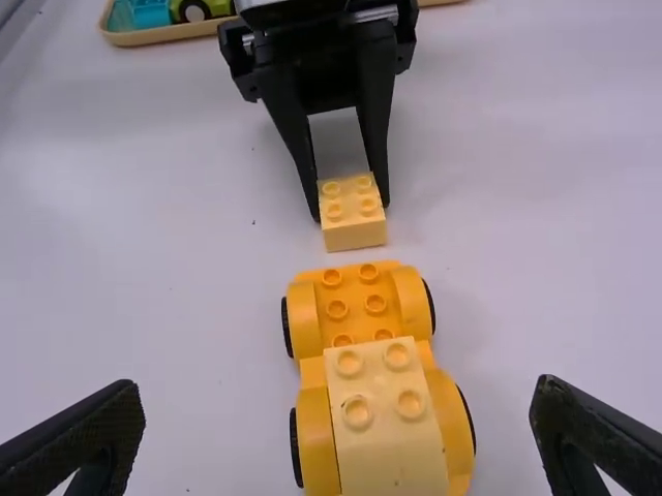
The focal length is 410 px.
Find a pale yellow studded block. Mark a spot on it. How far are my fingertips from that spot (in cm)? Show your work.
Where the fingertips would meet: at (335, 401), depth: about 9.5 cm
Pale yellow studded block: at (353, 216), depth: about 20.5 cm
Forward = object depth - fingertip depth = 20.5 - 9.5 = 11.0 cm
Right of the fingertips: about 1.0 cm
Down from the fingertips: about -5.3 cm
Distance = sqrt(forward^2 + right^2 + down^2) = sqrt(11.0^2 + 1.0^2 + (-5.3)^2) = 12.3 cm
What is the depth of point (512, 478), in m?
0.14
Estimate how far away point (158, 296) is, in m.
0.20
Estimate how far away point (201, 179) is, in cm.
25.8
